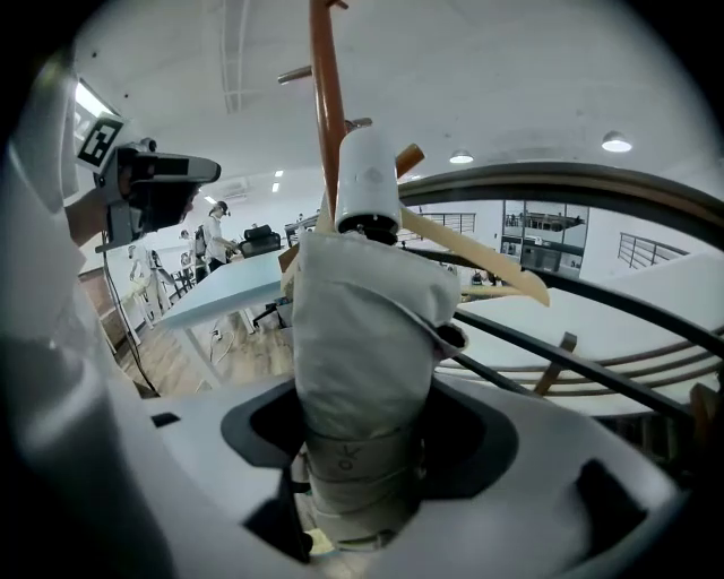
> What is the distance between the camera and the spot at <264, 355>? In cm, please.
Roughly 134.3 cm.
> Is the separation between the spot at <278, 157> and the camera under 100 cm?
No
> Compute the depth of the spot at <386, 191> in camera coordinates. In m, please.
I'd say 0.081 m.
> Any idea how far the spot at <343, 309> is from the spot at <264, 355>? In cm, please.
Somewhere around 166.5 cm.
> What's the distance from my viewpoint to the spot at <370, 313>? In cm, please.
I'd estimate 6.3 cm.
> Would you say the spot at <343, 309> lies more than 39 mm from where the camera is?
Yes
